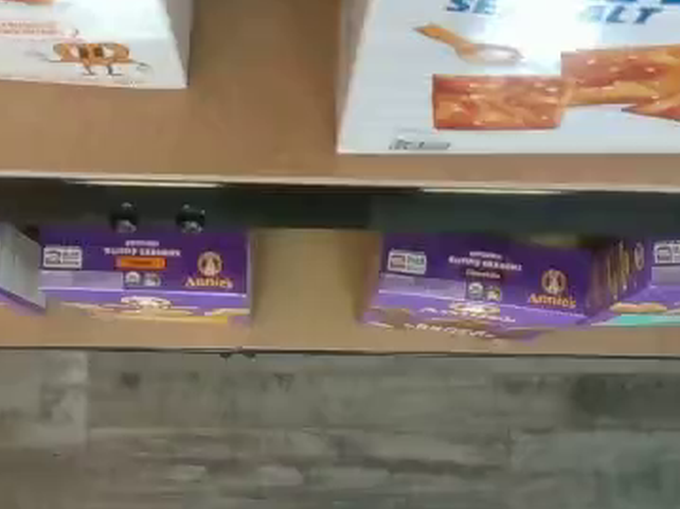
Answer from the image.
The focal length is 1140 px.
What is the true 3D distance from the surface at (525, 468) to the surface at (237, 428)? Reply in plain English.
Somewhere around 0.253 metres.

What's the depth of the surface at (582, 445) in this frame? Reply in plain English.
Somewhere near 1.004 metres.

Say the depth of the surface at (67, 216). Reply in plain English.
About 0.341 metres from the camera.

